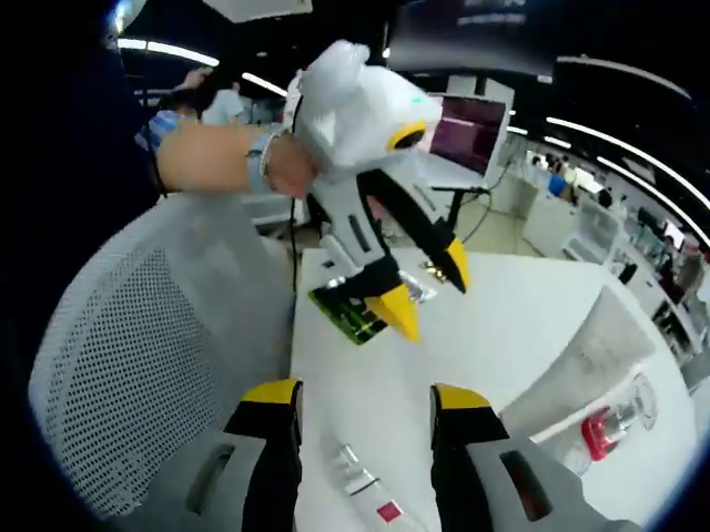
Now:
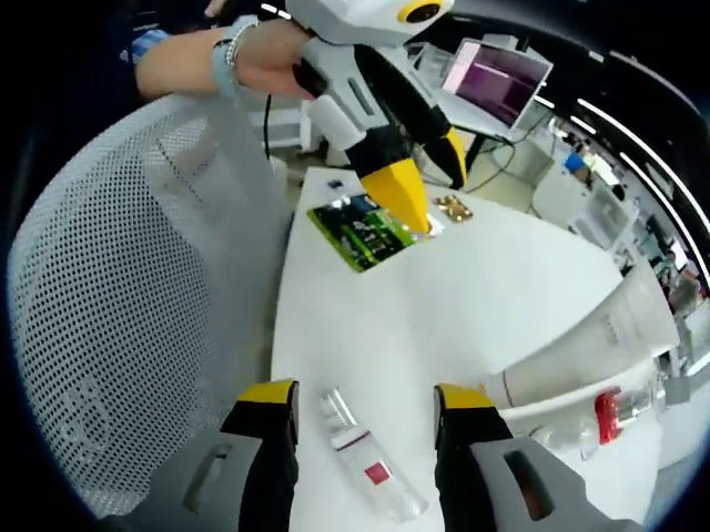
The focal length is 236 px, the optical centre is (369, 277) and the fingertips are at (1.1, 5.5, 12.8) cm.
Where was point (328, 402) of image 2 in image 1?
[341, 457]
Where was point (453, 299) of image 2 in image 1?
[447, 355]
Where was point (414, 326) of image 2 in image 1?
[412, 384]
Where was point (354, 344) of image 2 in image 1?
[360, 406]
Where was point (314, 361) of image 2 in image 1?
[326, 424]
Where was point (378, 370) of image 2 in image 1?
[383, 426]
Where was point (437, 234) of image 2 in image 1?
[428, 298]
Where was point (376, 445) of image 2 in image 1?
[386, 489]
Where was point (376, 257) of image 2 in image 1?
[373, 329]
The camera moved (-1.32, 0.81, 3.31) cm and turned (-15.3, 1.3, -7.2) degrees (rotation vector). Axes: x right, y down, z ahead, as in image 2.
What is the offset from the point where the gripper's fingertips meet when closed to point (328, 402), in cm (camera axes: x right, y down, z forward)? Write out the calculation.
In image 1: (341, 457)
Lens distortion: too large to triangulate
Depth ~ 14.6 cm
Right of the camera ~ -2.8 cm
Down from the camera ~ 8.8 cm
Offset = (right, down, depth) - fingertips = (-2.8, 8.8, 14.6) - (1.1, 5.5, 12.8) = (-3.9, 3.3, 1.8) cm
If I closed now, would that point be between the fingertips? no
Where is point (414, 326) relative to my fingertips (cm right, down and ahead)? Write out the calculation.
In image 1: (412, 384)
Lens distortion: too large to triangulate
Depth ~ 22.2 cm
Right of the camera ~ 4.4 cm
Down from the camera ~ 4.8 cm
Offset = (right, down, depth) - fingertips = (4.4, 4.8, 22.2) - (1.1, 5.5, 12.8) = (3.3, -0.7, 9.4) cm
If I closed now, would that point be between the fingertips? no
